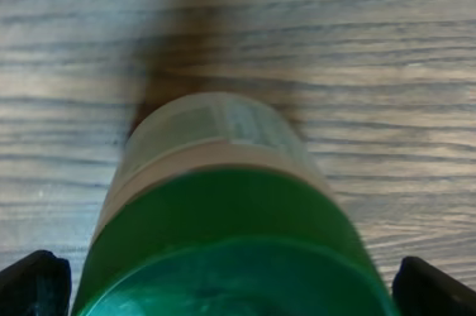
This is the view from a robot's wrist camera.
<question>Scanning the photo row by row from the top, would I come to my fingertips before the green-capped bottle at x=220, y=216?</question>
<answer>No.</answer>
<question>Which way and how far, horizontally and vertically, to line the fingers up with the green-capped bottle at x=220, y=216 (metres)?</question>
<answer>The sideways and vertical offset from the gripper's axis to the green-capped bottle at x=220, y=216 is 0.000 m left and 0.024 m up.</answer>
